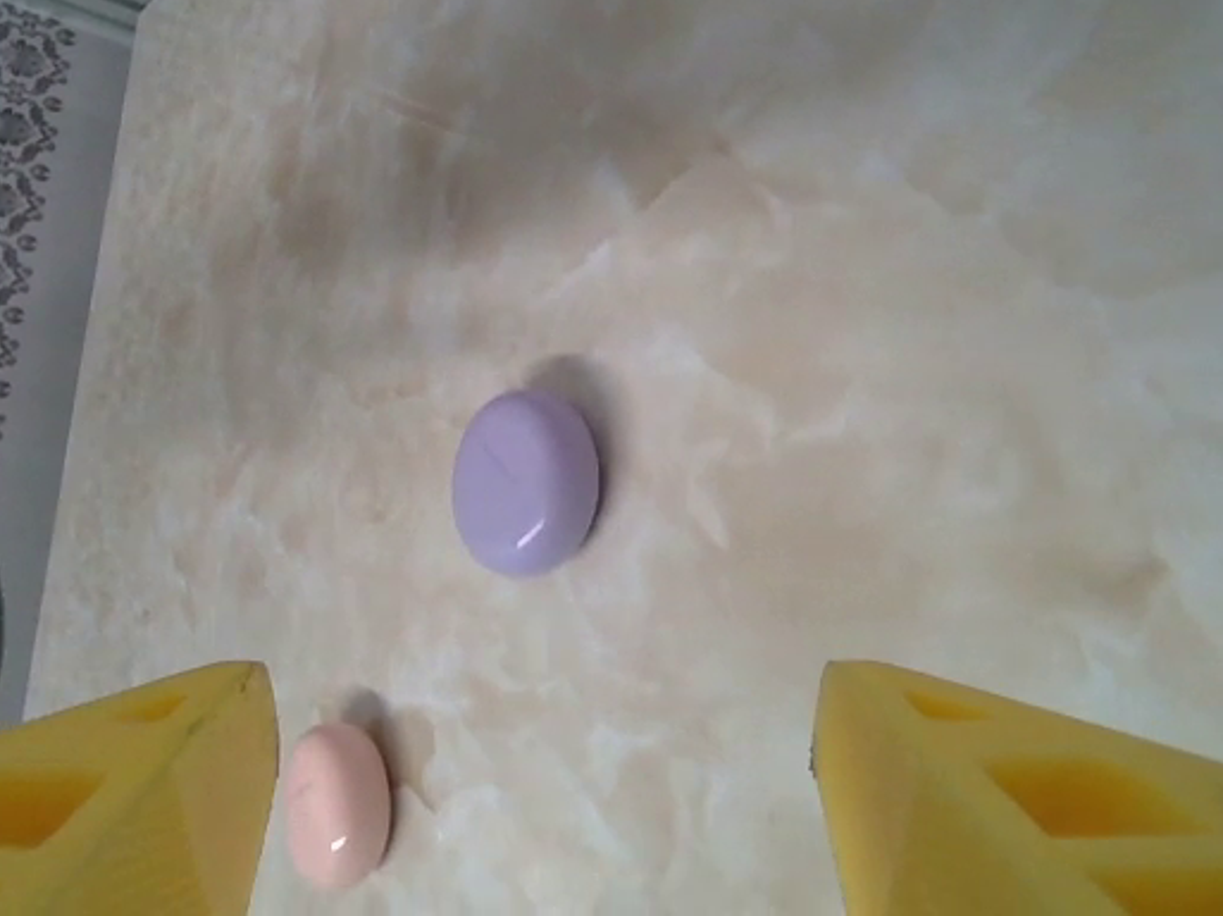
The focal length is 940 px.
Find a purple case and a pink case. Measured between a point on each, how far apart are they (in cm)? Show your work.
Purple case: pixel (523, 478), depth ≈ 23.7 cm
Pink case: pixel (339, 805), depth ≈ 28.6 cm
Offset in the image plane ≈ 12.1 cm
Depth offset = 28.6 − 23.7 = 4.9 cm
Straight-line distance = √(offset in the image plane² + depth offset²) = √(12.1² + 4.9²) = 13.1 cm
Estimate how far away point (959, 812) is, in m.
0.06
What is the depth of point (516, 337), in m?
0.28
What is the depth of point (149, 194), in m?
0.64
